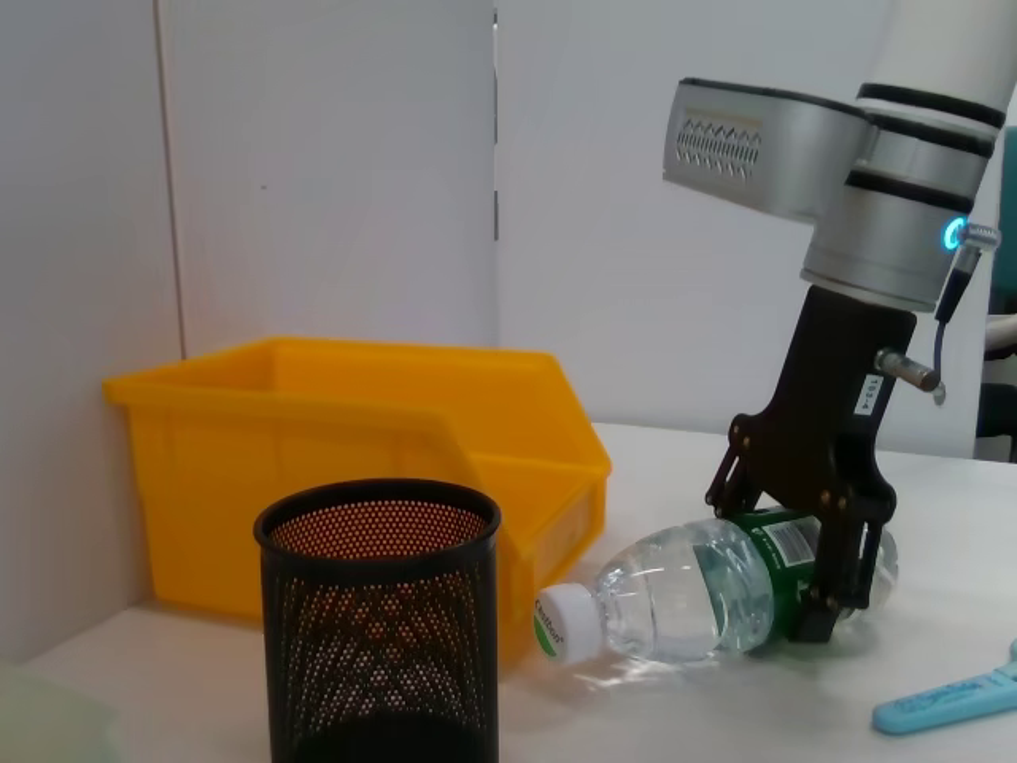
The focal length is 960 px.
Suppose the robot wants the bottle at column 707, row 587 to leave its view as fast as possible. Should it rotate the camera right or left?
left
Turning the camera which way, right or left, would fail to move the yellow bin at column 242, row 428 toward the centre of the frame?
right
